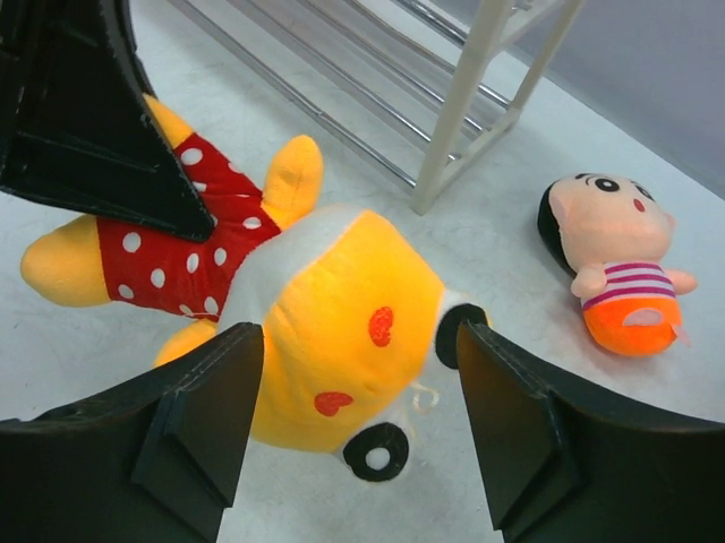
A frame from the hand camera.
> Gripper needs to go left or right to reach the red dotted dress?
left
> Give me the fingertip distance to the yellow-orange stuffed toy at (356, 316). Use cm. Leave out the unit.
1.6
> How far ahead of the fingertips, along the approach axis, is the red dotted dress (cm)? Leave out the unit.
4.7
